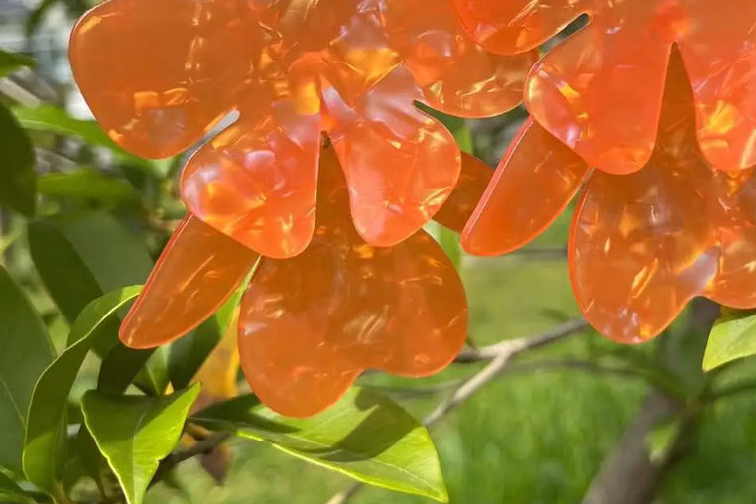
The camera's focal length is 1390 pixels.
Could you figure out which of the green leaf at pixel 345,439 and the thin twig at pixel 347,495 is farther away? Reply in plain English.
Between the green leaf at pixel 345,439 and the thin twig at pixel 347,495, the one lying at greater depth is the thin twig.

